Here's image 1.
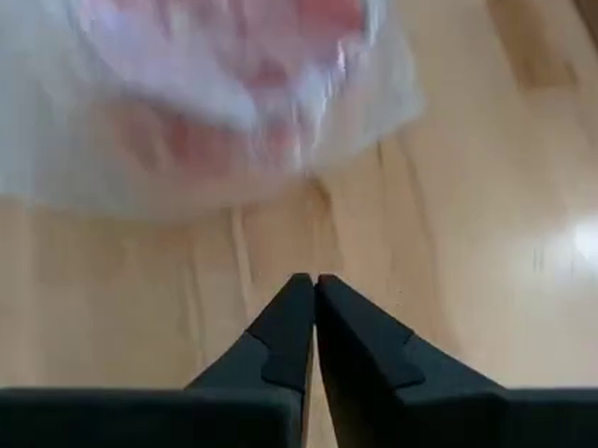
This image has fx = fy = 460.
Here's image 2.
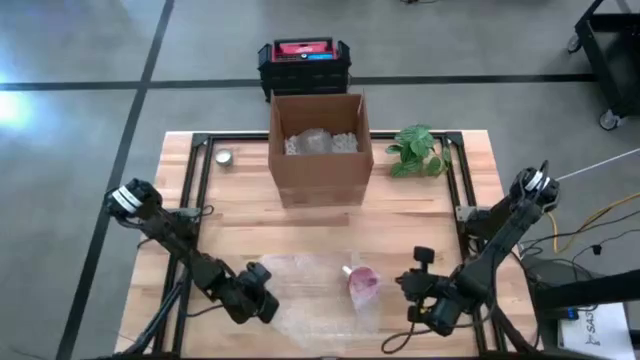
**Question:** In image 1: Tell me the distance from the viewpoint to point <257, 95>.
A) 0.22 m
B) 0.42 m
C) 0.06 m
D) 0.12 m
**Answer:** A) 0.22 m

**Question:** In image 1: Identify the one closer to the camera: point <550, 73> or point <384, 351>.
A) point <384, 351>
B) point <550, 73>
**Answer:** A) point <384, 351>

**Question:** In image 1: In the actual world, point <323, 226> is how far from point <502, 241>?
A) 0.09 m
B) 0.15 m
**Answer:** A) 0.09 m

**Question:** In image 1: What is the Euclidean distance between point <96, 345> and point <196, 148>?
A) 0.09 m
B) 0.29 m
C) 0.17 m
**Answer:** A) 0.09 m

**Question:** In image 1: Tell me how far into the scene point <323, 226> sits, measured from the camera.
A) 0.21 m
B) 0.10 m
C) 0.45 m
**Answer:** A) 0.21 m

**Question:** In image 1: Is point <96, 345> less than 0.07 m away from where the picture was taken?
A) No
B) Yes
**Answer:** A) No

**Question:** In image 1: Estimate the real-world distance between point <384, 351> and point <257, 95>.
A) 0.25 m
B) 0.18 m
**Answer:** B) 0.18 m

